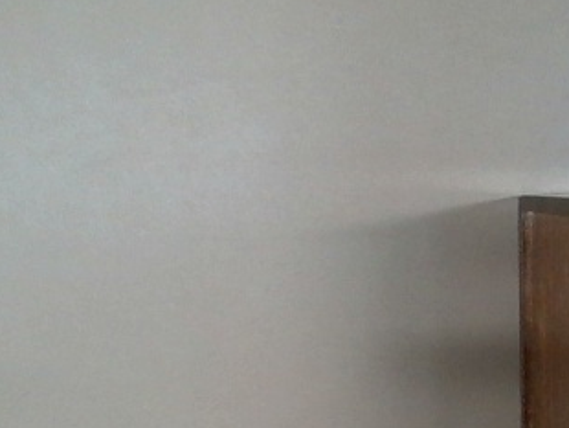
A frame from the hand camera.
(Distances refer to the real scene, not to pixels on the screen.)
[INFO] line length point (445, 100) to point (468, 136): 3 cm
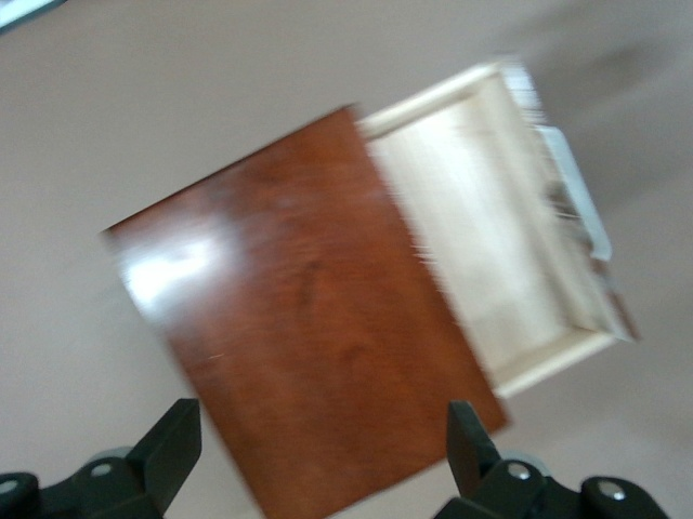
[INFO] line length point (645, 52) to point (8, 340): 100 cm
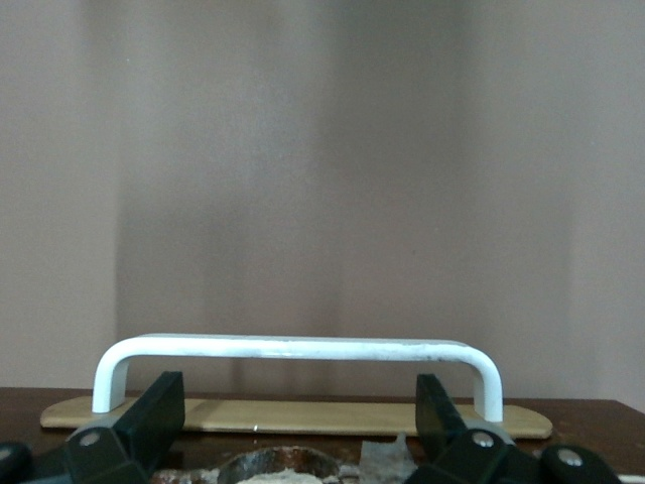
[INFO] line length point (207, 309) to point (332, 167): 14 cm
